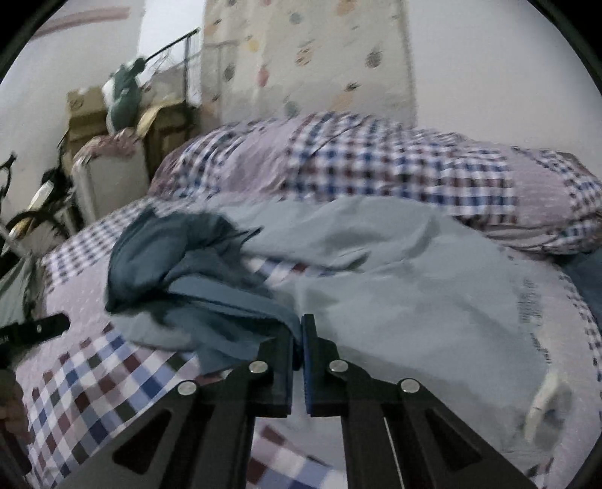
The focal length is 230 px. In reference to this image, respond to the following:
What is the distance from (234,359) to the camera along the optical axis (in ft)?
0.749

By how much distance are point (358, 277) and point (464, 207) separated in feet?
1.205

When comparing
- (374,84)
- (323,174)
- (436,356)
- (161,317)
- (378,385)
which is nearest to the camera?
(378,385)

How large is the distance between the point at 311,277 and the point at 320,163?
1.161 ft

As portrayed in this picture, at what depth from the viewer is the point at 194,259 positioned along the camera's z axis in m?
0.304

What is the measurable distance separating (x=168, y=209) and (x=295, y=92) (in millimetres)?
838

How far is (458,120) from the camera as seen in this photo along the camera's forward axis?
667 mm

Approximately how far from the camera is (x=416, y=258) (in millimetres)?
363

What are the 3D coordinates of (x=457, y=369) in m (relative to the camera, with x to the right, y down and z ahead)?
(0.187, 0.127, 0.199)

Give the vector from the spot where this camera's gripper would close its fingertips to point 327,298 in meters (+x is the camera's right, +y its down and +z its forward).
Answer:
(0.041, 0.016, 0.189)

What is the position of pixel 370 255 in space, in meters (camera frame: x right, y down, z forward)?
(0.124, -0.007, 0.377)

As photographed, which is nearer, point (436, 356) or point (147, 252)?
point (436, 356)

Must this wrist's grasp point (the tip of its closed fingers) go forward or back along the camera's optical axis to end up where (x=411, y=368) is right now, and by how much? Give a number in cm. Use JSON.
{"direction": "forward", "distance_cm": 8.3}

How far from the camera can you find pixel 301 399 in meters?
0.200

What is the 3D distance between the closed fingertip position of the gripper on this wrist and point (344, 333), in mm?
156

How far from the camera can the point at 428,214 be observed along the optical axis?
0.417 meters

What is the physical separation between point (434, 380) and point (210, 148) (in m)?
0.854

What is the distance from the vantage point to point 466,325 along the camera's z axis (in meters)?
0.243

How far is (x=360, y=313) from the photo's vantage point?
292 mm

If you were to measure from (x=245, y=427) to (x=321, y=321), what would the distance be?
0.768ft

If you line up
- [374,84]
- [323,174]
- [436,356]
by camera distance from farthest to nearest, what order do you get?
[374,84]
[323,174]
[436,356]

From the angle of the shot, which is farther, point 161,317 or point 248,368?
point 161,317

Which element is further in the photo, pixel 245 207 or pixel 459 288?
pixel 245 207

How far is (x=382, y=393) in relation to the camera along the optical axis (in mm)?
65

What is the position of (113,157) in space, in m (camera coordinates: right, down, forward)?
(-0.927, -0.518, 0.805)

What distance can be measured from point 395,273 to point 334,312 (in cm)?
12.2

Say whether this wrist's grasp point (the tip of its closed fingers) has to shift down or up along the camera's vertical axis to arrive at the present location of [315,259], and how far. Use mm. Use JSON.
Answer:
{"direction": "up", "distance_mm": 38}
